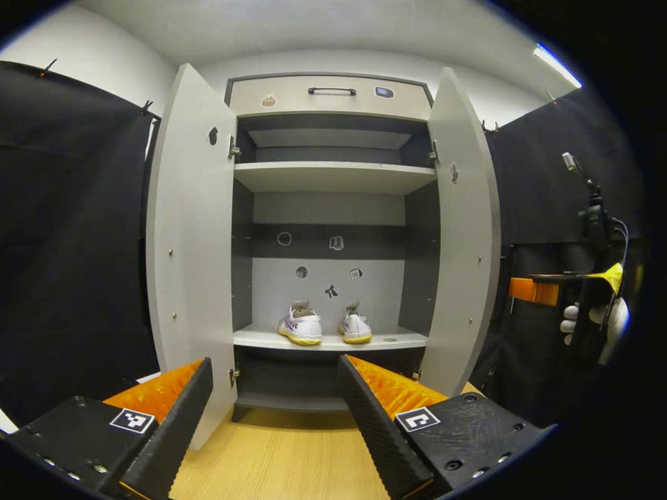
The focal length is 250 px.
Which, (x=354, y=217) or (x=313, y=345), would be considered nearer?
(x=313, y=345)

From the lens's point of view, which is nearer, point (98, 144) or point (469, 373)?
point (469, 373)

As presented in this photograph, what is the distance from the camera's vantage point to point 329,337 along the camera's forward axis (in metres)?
0.568

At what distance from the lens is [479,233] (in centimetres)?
36.7

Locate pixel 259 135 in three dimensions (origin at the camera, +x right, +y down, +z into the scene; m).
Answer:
(-0.192, -0.371, 0.612)

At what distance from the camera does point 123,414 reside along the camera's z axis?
4.8 centimetres

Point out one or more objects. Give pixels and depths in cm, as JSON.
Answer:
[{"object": "shoe cabinet", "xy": [330, 95], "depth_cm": 47.8}]

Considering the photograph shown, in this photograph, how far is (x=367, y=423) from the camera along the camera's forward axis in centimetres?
9.1

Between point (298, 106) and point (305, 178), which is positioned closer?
point (298, 106)

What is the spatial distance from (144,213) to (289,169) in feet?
2.594

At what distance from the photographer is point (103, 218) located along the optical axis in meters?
0.626

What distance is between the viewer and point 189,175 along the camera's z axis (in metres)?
0.303

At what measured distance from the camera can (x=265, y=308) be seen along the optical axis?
0.753 m

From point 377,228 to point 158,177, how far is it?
65.1 cm

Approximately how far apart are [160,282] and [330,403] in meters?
0.565

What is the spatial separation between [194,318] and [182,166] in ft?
0.867

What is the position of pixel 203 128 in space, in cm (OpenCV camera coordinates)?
(-20.2, -23.4, 32.5)

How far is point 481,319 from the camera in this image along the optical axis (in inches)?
13.25
